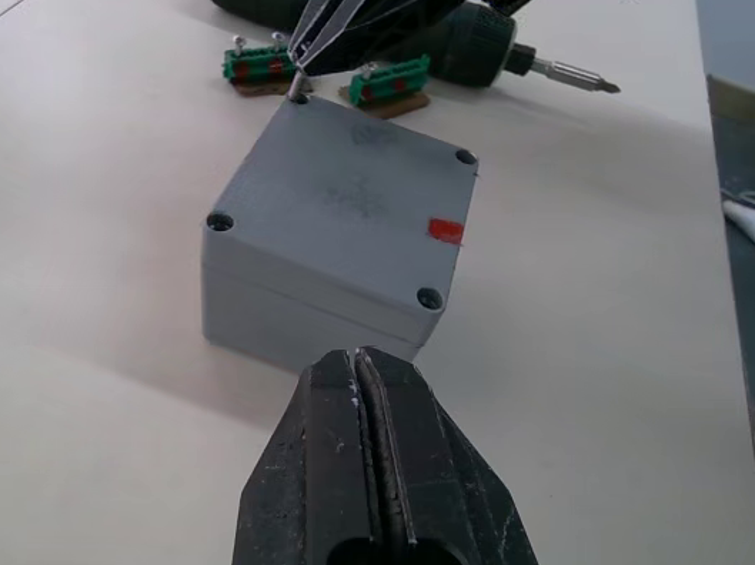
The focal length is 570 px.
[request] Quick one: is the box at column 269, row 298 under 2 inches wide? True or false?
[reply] false
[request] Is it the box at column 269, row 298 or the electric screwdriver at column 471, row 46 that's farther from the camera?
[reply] the electric screwdriver
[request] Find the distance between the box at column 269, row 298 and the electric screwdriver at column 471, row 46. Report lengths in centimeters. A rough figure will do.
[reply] 21 centimeters
